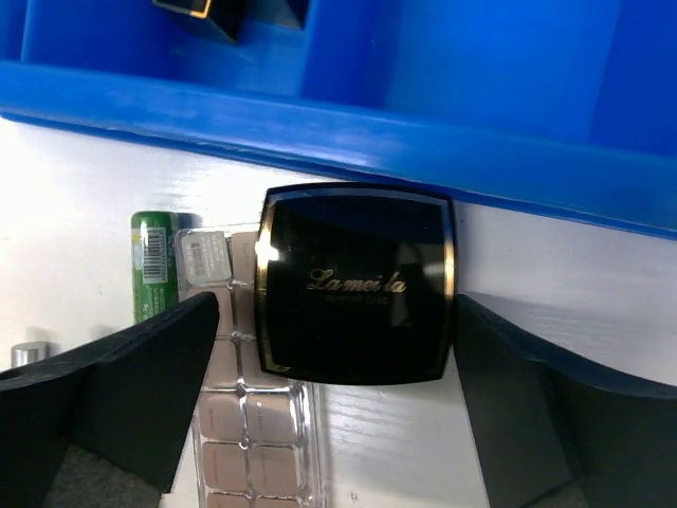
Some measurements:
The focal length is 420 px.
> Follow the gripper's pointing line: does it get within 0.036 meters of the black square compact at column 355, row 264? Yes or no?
Yes
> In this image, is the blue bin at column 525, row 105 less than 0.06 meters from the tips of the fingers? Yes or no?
No
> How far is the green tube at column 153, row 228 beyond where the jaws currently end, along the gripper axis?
It's 0.029 meters.
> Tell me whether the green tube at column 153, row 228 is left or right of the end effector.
For the green tube at column 153, row 228, it's left.
